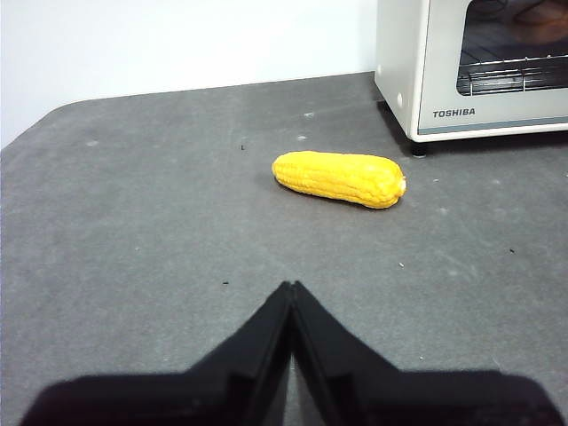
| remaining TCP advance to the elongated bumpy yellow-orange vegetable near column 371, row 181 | 226 mm. |
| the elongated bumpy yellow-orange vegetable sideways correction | 68 mm right. |
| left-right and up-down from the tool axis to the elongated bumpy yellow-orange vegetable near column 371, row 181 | 68 mm right; 23 mm down. |
